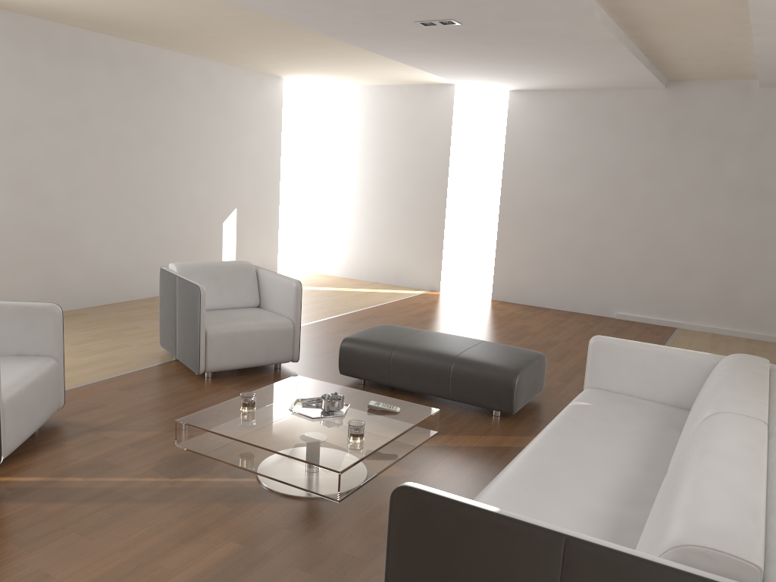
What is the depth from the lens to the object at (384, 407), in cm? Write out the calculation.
Edge pixels: (368, 403), (400, 410)
Real size across the line of sight ~ 16.5 cm
Apparent size = sqrt((400 - 368)**2 + (410 - 403)**2) = 33 px
Focal length ~ 670 px
Distance = focal length * real size / apparent size = 670 * 16.5 / 33 = 335.0 cm
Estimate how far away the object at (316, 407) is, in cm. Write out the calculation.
Edge pixels: (289, 410), (350, 406)
Real size across the line of sight ~ 29.9 cm
Apparent size = sqrt((350 - 289)**2 + (410 - 406)**2) = 61 px
Distance = focal length * real size / apparent size = 670 * 29.9 / 61 = 328.4 cm
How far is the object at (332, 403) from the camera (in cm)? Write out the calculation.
Edge pixels: (321, 398), (344, 398)
Real size across the line of sight ~ 11.2 cm
Apparent size = 344 - 321 = 23 px
Distance = focal length * real size / apparent size = 670 * 11.2 / 23 = 326.3 cm
